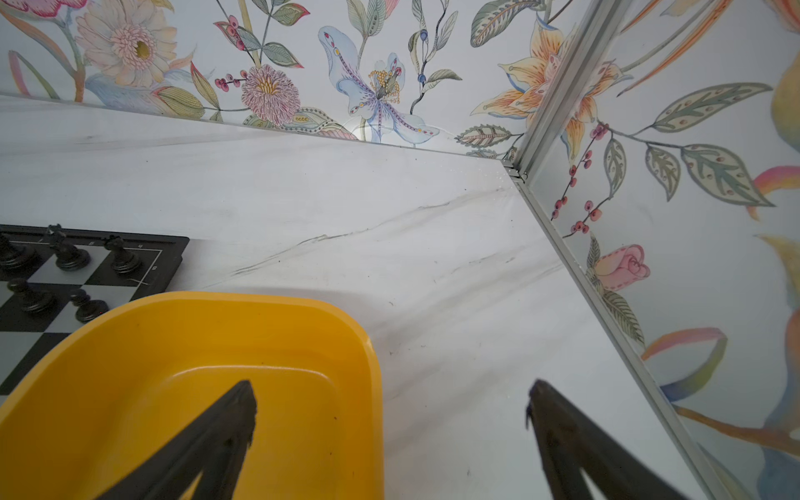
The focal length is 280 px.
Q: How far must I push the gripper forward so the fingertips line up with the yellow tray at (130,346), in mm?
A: roughly 57 mm
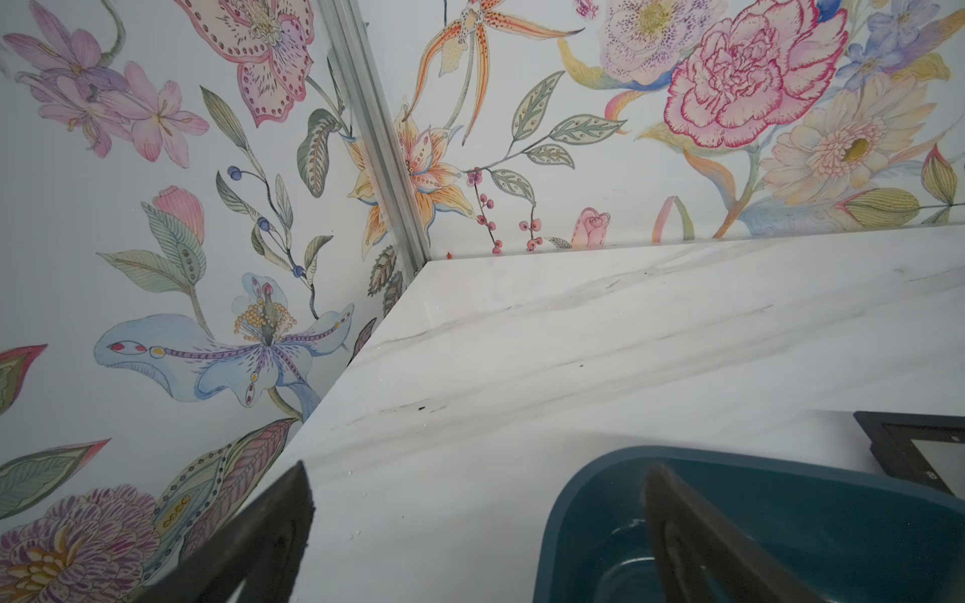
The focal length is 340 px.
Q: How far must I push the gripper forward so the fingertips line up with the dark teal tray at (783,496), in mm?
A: roughly 24 mm
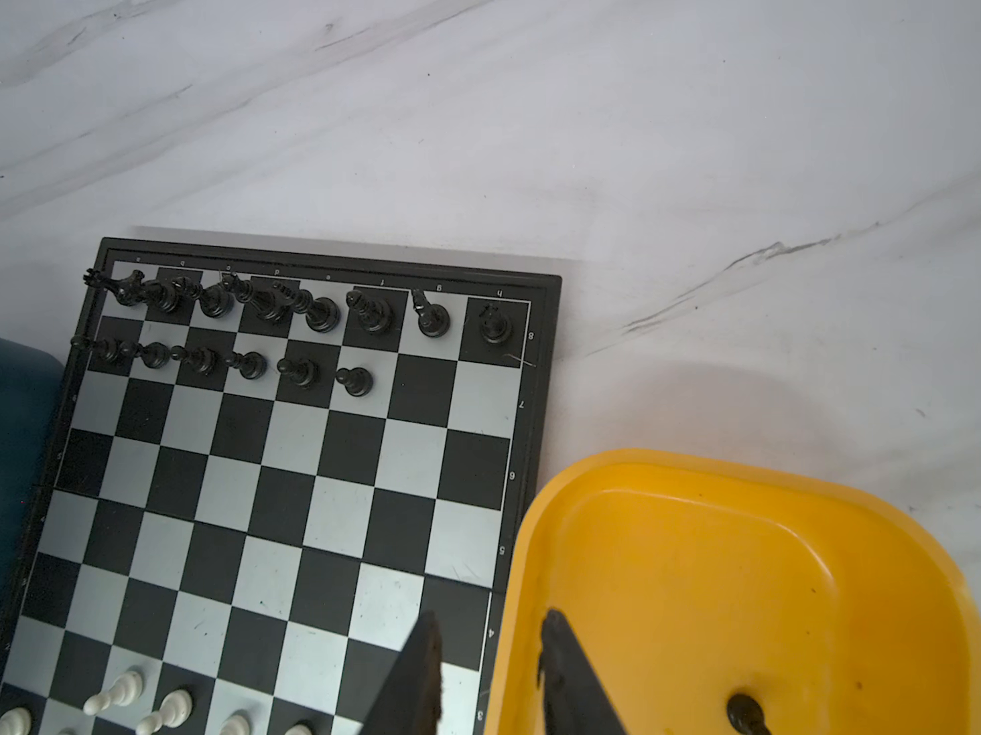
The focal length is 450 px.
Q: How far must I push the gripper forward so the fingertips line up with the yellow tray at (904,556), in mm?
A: roughly 59 mm
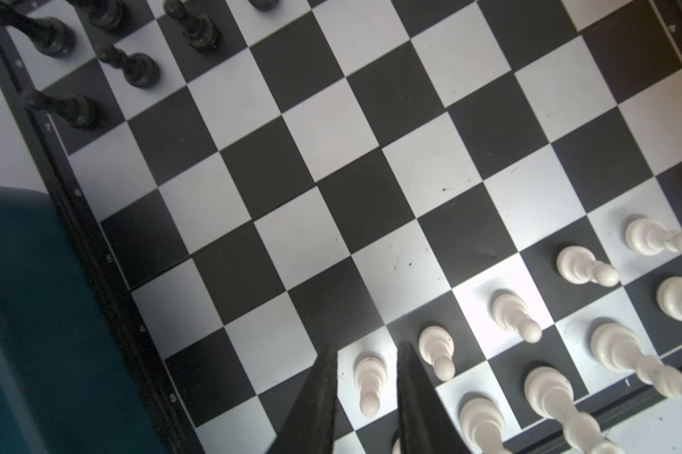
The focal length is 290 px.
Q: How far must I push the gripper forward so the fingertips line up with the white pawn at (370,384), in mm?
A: roughly 20 mm
